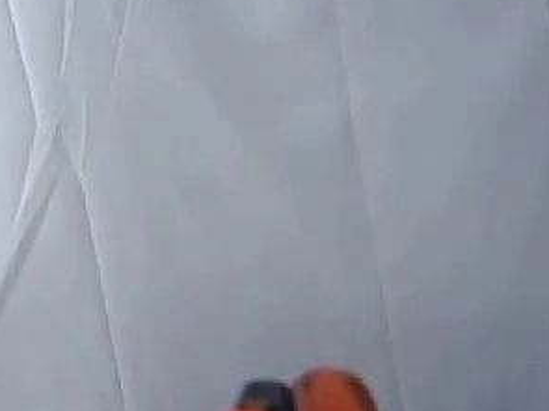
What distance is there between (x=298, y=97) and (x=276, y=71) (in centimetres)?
2.9

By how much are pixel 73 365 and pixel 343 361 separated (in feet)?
0.79

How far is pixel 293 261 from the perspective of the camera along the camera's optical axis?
2.575 feet

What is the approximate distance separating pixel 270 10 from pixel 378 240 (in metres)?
0.21

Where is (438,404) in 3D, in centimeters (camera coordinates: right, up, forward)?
(13.9, -17.0, 78.1)

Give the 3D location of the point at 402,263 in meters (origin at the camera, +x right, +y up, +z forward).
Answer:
(0.108, -0.049, 0.772)

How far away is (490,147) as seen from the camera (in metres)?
0.75

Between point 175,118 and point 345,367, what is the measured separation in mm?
259

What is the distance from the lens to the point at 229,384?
806mm

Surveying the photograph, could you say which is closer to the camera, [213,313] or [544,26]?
[544,26]

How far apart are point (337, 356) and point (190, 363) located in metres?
0.13

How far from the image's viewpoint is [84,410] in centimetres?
82.6

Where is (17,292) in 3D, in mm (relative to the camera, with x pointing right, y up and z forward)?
(-229, -78, 823)

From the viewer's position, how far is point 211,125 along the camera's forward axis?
78.1cm

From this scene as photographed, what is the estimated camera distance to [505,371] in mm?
770

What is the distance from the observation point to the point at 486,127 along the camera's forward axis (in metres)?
0.75

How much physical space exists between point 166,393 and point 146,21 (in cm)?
32.5

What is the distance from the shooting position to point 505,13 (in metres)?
0.74

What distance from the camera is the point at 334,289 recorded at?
78.3 cm

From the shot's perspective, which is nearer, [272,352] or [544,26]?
[544,26]
